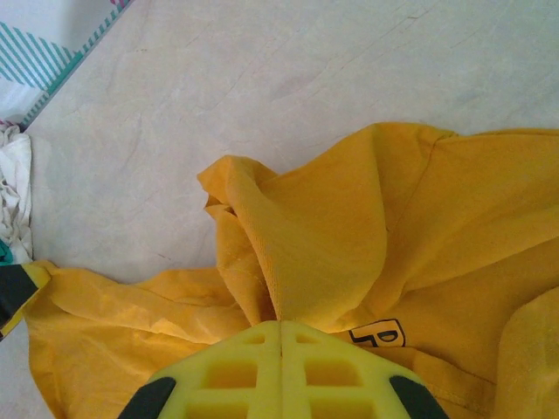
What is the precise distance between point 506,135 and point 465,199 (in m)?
0.038

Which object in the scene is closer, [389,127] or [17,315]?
[389,127]

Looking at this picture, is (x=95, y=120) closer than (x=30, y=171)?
Yes

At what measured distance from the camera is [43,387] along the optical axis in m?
0.418

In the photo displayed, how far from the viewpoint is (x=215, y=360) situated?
70 millimetres

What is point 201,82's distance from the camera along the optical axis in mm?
297

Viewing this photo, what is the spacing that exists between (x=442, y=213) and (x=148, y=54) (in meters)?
0.303

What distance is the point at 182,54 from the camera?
0.310 meters

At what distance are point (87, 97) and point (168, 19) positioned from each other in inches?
5.73

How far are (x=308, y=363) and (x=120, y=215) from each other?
0.337 m

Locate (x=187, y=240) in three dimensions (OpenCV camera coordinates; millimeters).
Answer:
(-79, 27, 307)

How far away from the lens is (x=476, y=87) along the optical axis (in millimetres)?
187

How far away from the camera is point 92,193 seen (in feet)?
1.274

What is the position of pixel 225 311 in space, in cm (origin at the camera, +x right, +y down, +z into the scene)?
(-3.9, 7.8, 26.6)

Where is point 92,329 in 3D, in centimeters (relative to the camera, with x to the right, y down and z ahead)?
(-19.7, 12.8, 36.6)

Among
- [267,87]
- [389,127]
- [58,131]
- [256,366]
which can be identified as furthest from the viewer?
[58,131]

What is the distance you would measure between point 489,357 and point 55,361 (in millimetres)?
465

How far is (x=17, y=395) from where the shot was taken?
49.0 cm

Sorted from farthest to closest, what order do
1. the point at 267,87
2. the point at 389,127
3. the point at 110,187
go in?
the point at 110,187 → the point at 267,87 → the point at 389,127

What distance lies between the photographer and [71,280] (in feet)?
1.262

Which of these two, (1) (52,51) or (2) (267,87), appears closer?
(2) (267,87)

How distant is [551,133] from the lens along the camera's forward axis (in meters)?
0.169

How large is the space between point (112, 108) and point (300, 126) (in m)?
0.234
